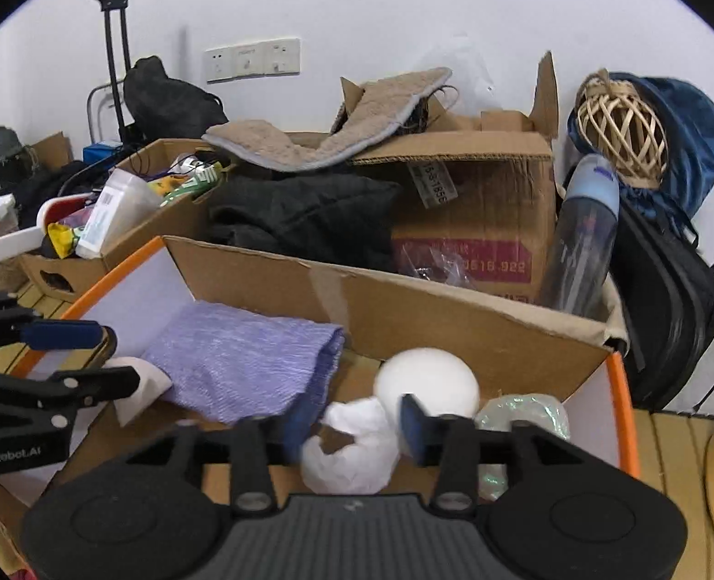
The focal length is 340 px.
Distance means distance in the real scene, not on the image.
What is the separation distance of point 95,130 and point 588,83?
1340mm

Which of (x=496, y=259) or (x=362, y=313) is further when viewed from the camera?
(x=496, y=259)

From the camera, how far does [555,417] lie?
13.3cm

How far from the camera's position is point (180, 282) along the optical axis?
0.815 ft

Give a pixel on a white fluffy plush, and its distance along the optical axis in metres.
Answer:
(355, 449), 0.127 metres

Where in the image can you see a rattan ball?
(620,128)

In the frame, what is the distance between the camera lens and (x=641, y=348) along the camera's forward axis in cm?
21.2

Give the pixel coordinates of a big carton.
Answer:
(483, 210)

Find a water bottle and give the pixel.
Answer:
[584,238]

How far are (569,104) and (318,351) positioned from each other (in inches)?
27.35

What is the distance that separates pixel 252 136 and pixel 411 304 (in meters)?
0.283

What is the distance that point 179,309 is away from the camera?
0.245 m

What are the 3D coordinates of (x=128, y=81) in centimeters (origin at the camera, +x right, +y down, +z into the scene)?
(-45.4, -43.5, 47.3)

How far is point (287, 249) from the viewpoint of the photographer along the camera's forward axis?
265mm

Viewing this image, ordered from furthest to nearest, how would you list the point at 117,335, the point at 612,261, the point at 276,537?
the point at 612,261, the point at 117,335, the point at 276,537

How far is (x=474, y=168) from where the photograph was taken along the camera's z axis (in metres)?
0.326

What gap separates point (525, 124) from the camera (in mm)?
474

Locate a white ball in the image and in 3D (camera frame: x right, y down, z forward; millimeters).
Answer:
(428, 385), at (37, 48, 167)

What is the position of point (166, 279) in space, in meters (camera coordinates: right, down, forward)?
(-0.149, -0.011, 0.238)

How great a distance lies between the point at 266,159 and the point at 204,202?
8.6 cm

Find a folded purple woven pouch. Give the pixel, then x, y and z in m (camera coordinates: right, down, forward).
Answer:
(245, 357), at (-0.065, 0.038, 0.188)

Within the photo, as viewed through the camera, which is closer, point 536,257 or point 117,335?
point 117,335

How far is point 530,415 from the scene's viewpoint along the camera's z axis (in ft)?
0.445
